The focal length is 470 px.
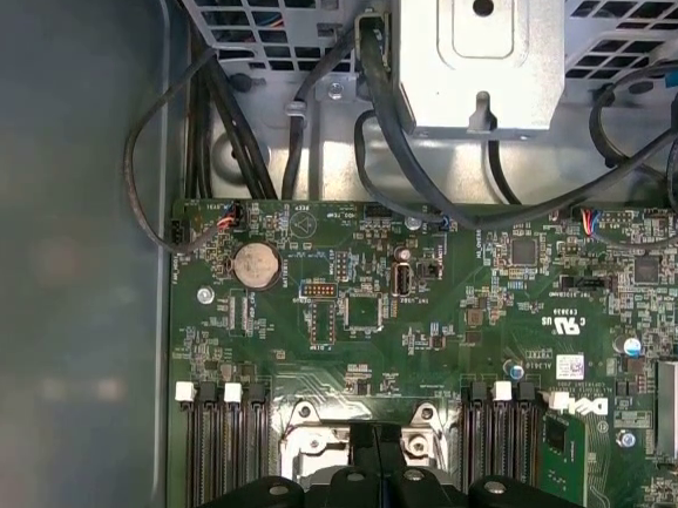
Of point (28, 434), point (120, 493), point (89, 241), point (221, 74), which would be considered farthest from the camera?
point (221, 74)

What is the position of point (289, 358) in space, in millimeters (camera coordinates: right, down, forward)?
(-23, 48, 212)

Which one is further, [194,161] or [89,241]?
[194,161]

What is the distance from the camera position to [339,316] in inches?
8.37

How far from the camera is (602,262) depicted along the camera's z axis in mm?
212

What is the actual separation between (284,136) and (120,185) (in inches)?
3.44

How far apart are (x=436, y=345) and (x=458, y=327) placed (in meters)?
0.013

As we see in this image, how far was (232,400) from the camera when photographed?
0.194 meters

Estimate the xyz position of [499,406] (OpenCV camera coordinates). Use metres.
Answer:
(0.072, 0.069, 0.206)

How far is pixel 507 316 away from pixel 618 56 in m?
0.123

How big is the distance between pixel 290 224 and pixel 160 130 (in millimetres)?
70

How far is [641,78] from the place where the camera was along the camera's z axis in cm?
20.4

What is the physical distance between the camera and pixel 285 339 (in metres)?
0.212

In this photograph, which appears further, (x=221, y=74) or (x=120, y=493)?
(x=221, y=74)

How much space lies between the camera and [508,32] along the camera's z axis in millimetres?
134

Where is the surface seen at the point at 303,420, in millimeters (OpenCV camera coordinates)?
(-16, 76, 210)

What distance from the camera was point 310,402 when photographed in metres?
0.210

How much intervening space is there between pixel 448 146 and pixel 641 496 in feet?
0.615

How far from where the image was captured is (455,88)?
0.438ft

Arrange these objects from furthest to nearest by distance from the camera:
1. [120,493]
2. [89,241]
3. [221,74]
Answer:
1. [221,74]
2. [120,493]
3. [89,241]

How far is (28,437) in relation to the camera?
0.123 m

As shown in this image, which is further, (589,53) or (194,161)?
(194,161)

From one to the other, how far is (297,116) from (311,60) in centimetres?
2.8
